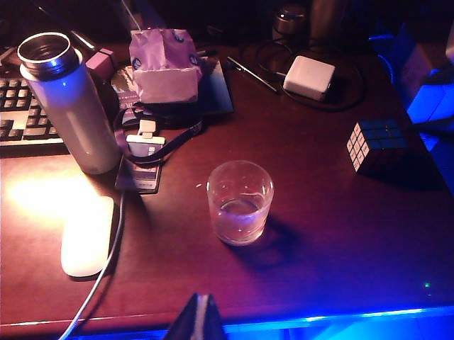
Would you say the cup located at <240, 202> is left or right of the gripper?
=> right
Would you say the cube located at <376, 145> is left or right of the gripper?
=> right
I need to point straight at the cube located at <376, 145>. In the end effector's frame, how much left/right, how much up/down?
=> right by 21.0cm and down by 11.3cm
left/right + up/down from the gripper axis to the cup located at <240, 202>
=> right by 1.7cm and down by 18.2cm
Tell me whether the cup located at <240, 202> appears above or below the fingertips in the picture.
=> above
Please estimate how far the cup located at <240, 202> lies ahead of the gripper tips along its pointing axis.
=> about 31.5cm
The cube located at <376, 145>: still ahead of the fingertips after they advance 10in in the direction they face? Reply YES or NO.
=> YES
